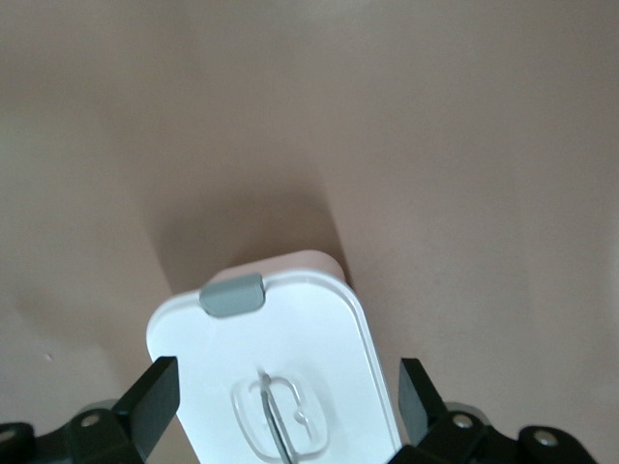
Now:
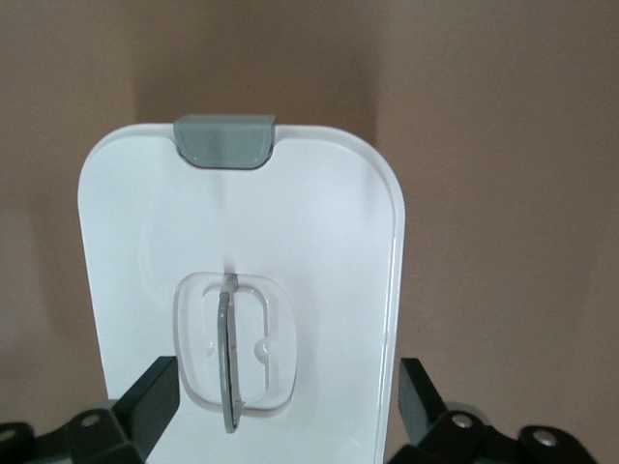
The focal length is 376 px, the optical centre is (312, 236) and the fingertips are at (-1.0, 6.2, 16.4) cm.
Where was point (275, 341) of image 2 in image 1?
[306, 408]
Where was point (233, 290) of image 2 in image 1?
[268, 383]
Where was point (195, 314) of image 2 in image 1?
[248, 405]
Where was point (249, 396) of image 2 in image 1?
[300, 448]
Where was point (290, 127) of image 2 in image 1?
[272, 277]
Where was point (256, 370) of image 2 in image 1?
[300, 430]
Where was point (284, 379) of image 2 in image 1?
[321, 429]
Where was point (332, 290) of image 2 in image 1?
[331, 367]
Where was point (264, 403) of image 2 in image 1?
[313, 449]
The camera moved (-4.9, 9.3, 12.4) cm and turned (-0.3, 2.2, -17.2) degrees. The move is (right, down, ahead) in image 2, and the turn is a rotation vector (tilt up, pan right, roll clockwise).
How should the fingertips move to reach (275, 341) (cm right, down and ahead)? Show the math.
In image 1: (306, 408)
Lens distortion: small
Without the rotation = (306, 408) rotated by (0.3, -2.2, 17.2) degrees = (241, 395)
Shift in y = 395 - 341 = 54 px
Pixels from centre = 395 - 236 = 159 px
Depth = (focal length · move down - pixels from centre · move ahead) / shift = (376 · 9.3 - 159 · 12.4) / 54 = (3496.8 - 1971.6) / 54 = 1525.2 / 54 = 28.2 cm
Right of the camera = (x - centre x) · depth / focal length = (275 - 312) · 28.2 / 376 = -2.8 cm
Down from the camera = (y - centre y) · depth / focal length = (341 - 236) · 28.2 / 376 = 7.9 cm
Offset = (right, down, depth) - fingertips = (-2.8, 7.9, 28.2) - (-1.0, 6.2, 16.4) = (-1.8, 1.7, 11.8) cm
Would the fingertips close on that exact spot? no
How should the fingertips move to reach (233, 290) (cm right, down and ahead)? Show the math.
In image 1: (268, 383)
Lens distortion: small
Without the rotation = (268, 383) rotated by (0.3, -2.2, 17.2) degrees = (212, 360)
Shift in y = 360 - 290 = 70 px
Pixels from centre = 360 - 236 = 124 px
Depth = (focal length · move down - pixels from centre · move ahead) / shift = (376 · 9.3 - 124 · 12.4) / 70 = (3496.8 - 1537.6) / 70 = 1959.2 / 70 = 28.0 cm
Right of the camera = (x - centre x) · depth / focal length = (233 - 312) · 28.0 / 376 = -5.9 cm
Down from the camera = (y - centre y) · depth / focal length = (290 - 236) · 28.0 / 376 = 4.0 cm
Offset = (right, down, depth) - fingertips = (-5.9, 4.0, 28.0) - (-1.0, 6.2, 16.4) = (-4.9, -2.2, 11.6) cm
Would the fingertips close on that exact spot? no
